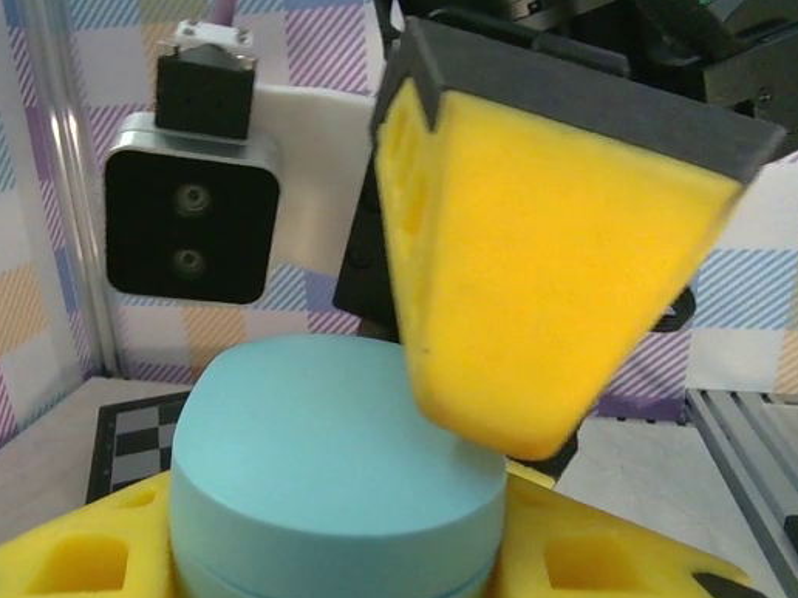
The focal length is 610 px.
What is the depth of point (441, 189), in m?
0.066
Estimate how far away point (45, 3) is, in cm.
69.4
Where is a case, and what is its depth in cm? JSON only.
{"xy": [333, 498], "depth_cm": 5.8}
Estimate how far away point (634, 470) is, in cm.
54.9
